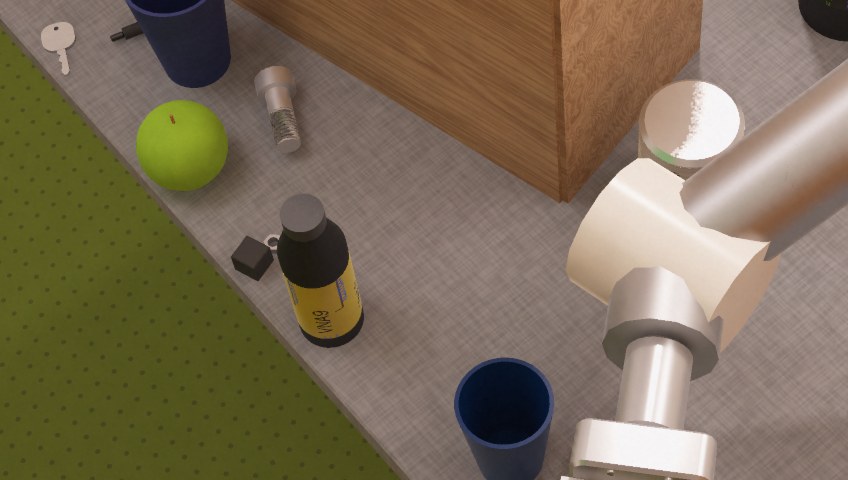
The 3D distance between the bolt at (279, 105) and the cup at (505, 417) comes to 0.32 metres.
The depth at the bolt at (279, 105) is 1.47 metres.
The picture puts the plug at (127, 32) at a depth of 1.54 metres.
The estimated distance from the bottle at (318, 273) to the surface at (271, 185) is 0.19 metres.
Measured point to point, the plug at (127, 32) and the surface at (592, 305) are 0.45 metres apart.
The surface at (592, 305) has a depth from the camera of 1.39 metres.
The estimated depth of the cup at (505, 417) from the camera is 1.33 metres.
The picture puts the bottle at (318, 273) at a depth of 1.30 metres.
